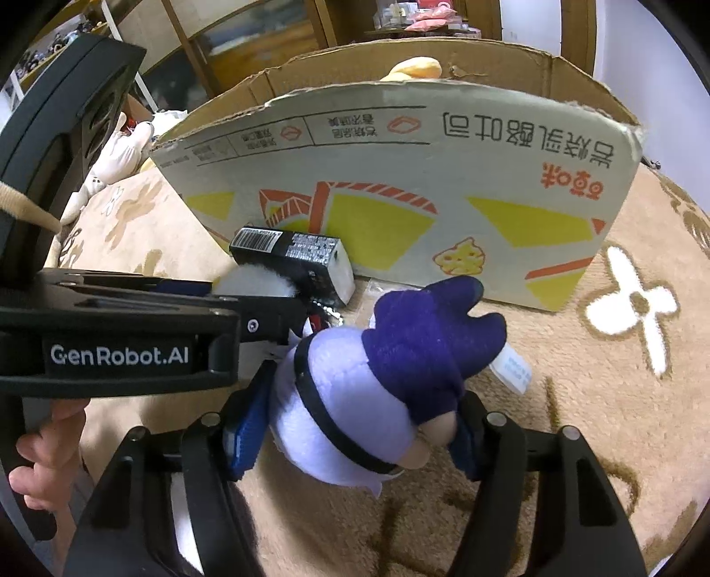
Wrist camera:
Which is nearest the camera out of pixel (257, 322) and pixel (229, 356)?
Of pixel (257, 322) and pixel (229, 356), the camera is closer to pixel (229, 356).
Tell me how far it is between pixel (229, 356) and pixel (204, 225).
A straight line from pixel (229, 356) to pixel (204, 225) would be 14.2 cm long.
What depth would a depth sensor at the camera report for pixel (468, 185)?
The image puts pixel (468, 185) at a depth of 8.2 cm.
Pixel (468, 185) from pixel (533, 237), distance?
A straight line from pixel (468, 185) to pixel (533, 237) would be 3.5 cm long.
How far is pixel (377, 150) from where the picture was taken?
Pixel (377, 150) sits 8.3 cm from the camera.
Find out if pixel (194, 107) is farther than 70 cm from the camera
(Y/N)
Y
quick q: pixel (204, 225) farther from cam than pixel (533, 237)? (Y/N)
Y
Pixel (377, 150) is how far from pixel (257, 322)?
The actual distance between pixel (257, 322) and pixel (377, 150) is close to 8.0 cm.
